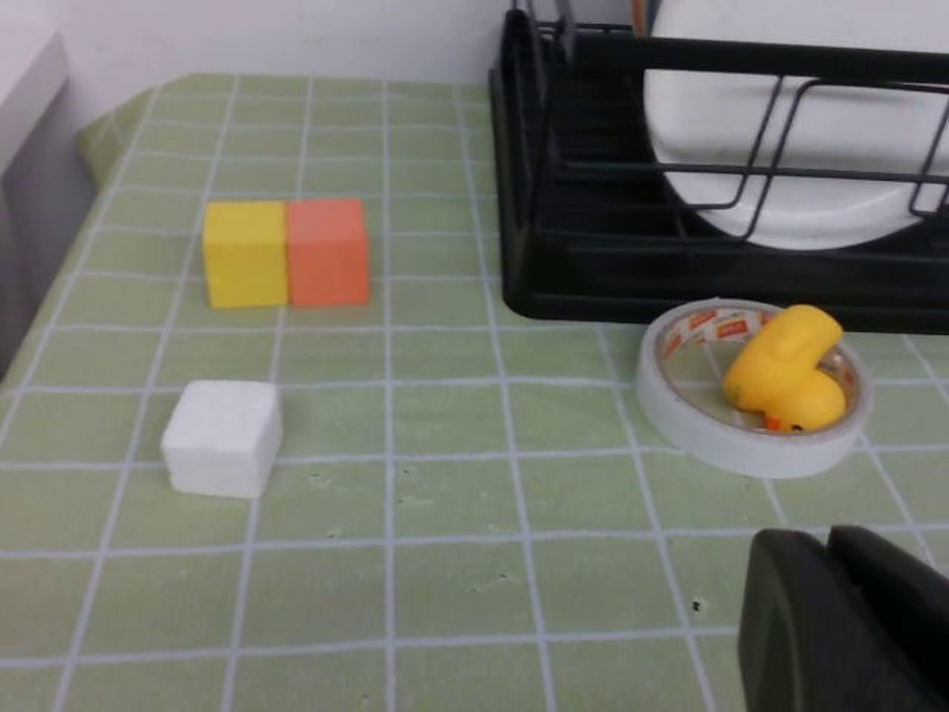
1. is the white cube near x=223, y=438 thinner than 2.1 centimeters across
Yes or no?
no
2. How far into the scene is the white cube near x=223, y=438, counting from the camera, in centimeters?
33.1 centimeters
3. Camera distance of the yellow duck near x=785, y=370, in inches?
14.6 inches
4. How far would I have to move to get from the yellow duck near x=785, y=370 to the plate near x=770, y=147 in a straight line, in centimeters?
13.7 centimeters
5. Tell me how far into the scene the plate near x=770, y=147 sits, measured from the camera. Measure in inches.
17.7 inches
